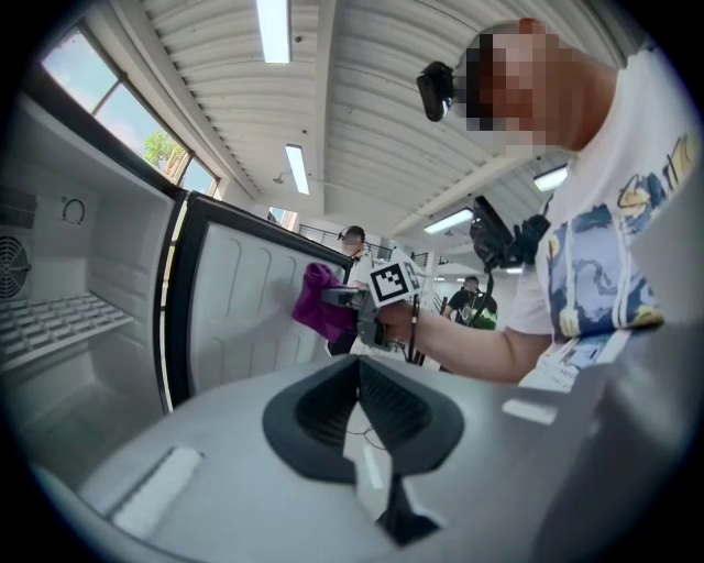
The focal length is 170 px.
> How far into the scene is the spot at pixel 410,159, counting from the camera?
~68.8 in
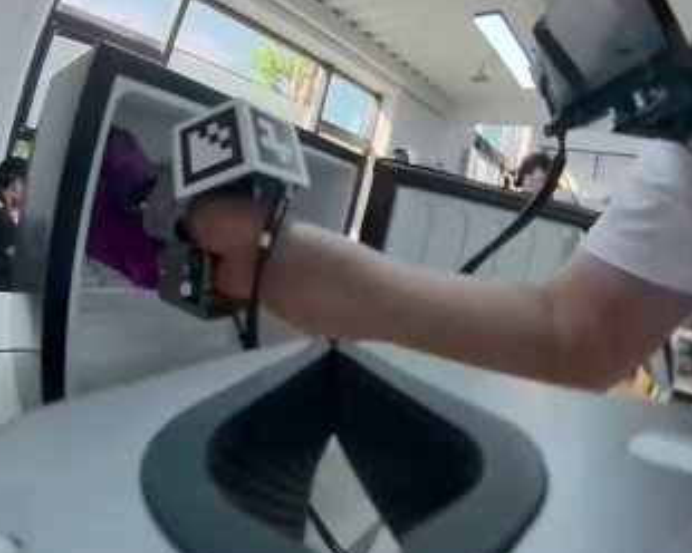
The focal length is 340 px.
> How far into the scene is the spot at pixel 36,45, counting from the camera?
~50.1 in
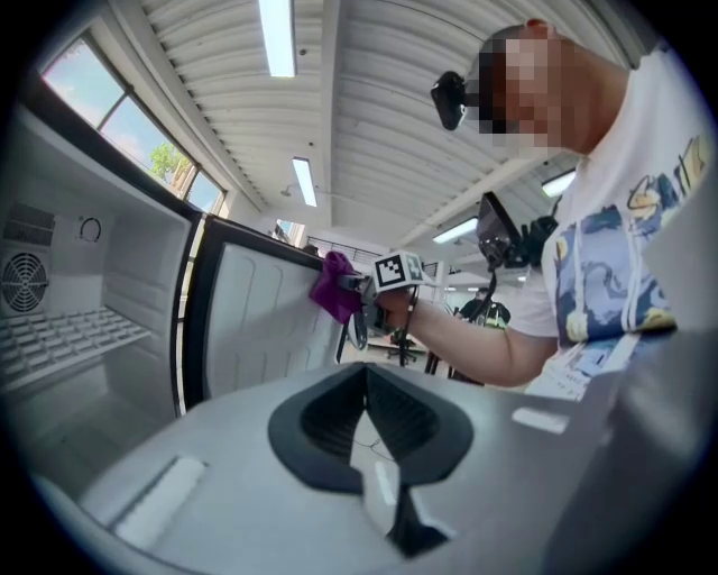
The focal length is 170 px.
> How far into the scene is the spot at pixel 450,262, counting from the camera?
~156.9 in
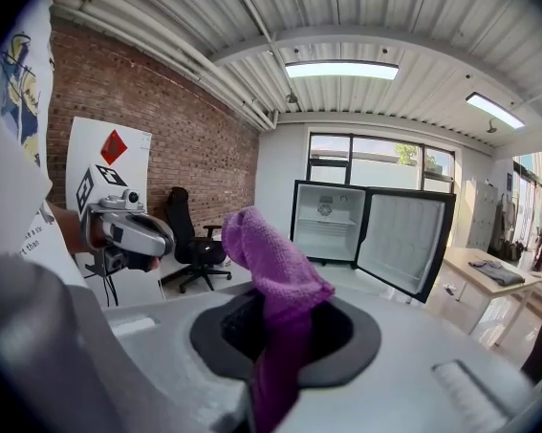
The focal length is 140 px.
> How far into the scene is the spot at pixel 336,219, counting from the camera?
~35.3 in
